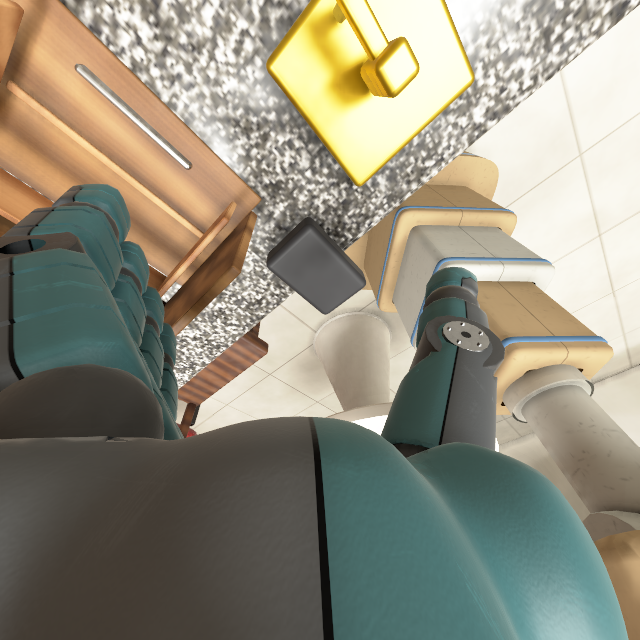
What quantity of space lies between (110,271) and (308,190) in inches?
9.83

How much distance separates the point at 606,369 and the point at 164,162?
2.836 metres

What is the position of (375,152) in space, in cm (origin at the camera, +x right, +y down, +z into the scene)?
(5.3, -16.1, 27.0)

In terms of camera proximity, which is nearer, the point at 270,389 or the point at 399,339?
the point at 399,339

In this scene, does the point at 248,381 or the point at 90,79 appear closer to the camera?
the point at 90,79

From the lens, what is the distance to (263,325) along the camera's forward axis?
1531 millimetres

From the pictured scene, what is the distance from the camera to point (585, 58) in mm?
908

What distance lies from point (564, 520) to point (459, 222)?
82.0cm

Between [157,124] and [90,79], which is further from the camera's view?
[157,124]

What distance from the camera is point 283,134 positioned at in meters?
0.274

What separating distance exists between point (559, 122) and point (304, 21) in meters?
1.288

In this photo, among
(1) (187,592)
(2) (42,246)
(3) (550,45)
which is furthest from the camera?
(3) (550,45)

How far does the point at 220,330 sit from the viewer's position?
16.81 inches

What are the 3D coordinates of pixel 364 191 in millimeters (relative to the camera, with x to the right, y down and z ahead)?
(50, -143, 313)

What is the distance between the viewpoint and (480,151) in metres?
1.060

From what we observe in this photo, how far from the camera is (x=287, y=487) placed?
27 millimetres

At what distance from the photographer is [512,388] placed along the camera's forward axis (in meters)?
0.478

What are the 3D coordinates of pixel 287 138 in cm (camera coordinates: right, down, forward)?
(-3.2, -17.9, 27.6)

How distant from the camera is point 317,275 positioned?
0.337m

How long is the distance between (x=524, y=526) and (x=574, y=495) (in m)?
3.148

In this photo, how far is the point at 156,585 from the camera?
0.022 meters

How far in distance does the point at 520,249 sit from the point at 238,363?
2.845 feet

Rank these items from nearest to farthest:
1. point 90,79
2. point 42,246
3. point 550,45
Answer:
point 42,246, point 90,79, point 550,45
